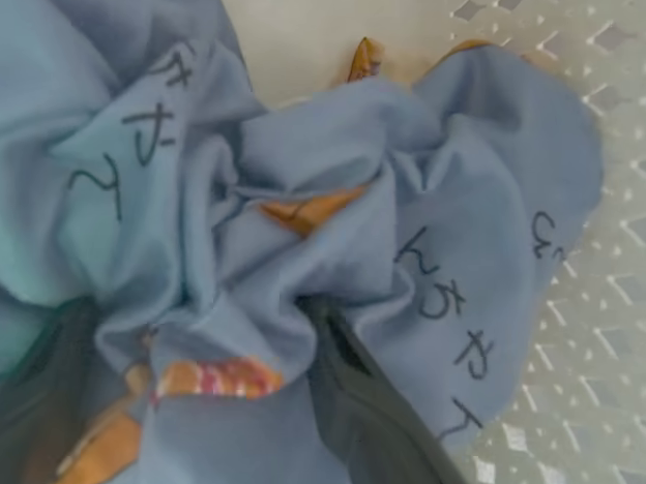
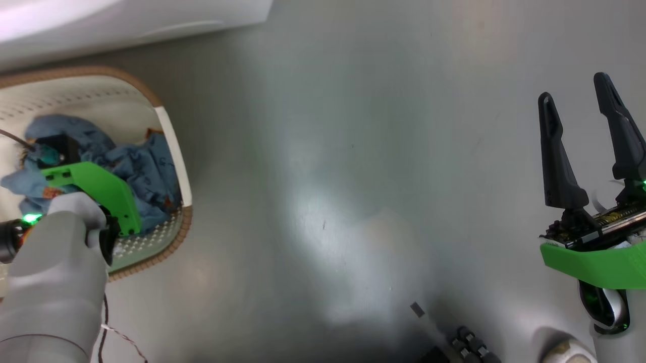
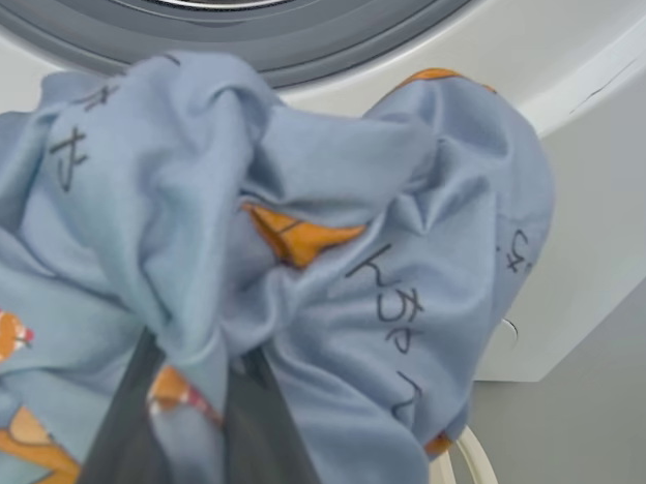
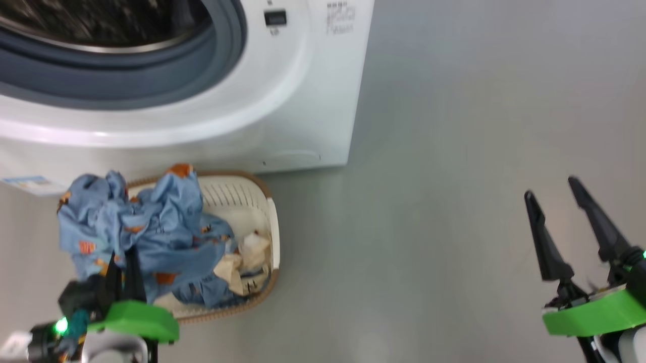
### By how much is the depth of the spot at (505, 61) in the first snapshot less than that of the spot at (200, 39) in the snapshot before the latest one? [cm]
12.6 cm

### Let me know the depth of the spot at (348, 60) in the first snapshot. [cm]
15.1 cm

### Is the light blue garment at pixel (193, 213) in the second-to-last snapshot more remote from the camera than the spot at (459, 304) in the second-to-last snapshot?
No

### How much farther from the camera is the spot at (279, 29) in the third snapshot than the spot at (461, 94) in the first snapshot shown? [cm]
12.3 cm

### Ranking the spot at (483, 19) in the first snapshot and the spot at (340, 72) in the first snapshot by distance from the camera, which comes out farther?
The spot at (340, 72) in the first snapshot

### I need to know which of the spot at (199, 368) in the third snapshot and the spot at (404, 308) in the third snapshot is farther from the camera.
The spot at (404, 308) in the third snapshot

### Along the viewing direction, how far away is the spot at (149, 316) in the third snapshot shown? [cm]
7.8 cm

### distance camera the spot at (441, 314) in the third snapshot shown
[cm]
10.9 cm

